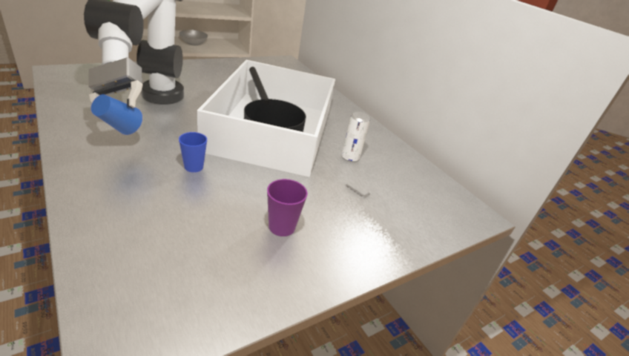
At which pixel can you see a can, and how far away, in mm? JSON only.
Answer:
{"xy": [355, 136], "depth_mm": 1036}

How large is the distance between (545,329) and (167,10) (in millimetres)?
1801

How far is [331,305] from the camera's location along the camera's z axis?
690 millimetres

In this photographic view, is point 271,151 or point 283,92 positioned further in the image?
point 283,92

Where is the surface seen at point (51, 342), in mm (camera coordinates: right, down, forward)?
(-828, 518, 1210)

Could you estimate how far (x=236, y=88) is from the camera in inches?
47.09

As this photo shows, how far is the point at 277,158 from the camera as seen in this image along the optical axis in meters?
0.98

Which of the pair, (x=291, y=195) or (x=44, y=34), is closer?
(x=291, y=195)

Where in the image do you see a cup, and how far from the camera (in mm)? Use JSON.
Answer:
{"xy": [193, 153], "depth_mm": 892}

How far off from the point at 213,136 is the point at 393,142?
566mm

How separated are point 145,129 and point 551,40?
1022 mm

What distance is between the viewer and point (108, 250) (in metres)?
0.71

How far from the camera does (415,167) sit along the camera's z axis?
3.672 feet

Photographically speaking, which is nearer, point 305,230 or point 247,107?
point 305,230

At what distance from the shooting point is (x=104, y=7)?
3.036ft

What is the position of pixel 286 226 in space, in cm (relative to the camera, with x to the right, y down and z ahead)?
(-5.7, 9.9, 78.6)

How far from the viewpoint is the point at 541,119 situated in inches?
35.48

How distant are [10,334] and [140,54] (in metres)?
0.97

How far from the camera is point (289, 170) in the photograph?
994 millimetres
